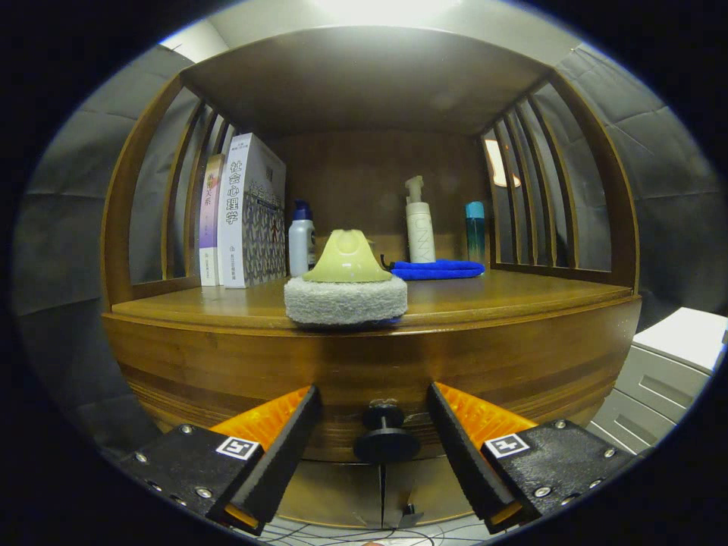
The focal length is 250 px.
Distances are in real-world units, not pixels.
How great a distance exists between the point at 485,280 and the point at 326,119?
0.449m

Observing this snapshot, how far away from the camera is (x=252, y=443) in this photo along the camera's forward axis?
0.209ft

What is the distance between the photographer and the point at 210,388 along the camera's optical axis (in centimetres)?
13.5

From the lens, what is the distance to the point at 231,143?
27.1cm

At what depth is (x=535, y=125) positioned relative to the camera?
0.791ft

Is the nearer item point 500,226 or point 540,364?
point 540,364

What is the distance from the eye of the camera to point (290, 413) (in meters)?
0.106

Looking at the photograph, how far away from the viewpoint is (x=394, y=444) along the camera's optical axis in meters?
0.098

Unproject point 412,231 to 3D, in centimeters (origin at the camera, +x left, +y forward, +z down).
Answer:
(-8.0, 40.4, -7.9)

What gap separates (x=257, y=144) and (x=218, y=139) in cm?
11.9

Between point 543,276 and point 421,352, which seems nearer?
point 421,352

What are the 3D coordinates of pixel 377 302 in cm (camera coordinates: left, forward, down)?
(-0.7, 13.0, 1.8)

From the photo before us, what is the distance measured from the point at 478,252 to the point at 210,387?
0.421 metres

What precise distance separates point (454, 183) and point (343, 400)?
0.499 meters

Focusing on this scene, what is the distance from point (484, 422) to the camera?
0.084 meters

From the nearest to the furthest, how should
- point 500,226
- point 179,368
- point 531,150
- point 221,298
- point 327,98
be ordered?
point 179,368 → point 221,298 → point 531,150 → point 327,98 → point 500,226

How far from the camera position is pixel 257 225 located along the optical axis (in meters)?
0.324

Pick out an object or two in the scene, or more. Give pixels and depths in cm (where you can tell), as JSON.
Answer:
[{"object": "countertop", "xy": [484, 296]}, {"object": "wooden drawer", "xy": [241, 380], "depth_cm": 13.4}, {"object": "teal bottle", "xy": [476, 232], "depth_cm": 38.6}, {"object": "pump bottle", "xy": [419, 223], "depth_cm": 39.4}, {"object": "yellow-green handle", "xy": [346, 263], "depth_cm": 13.5}, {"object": "black drawer knob", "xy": [384, 438], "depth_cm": 9.8}]
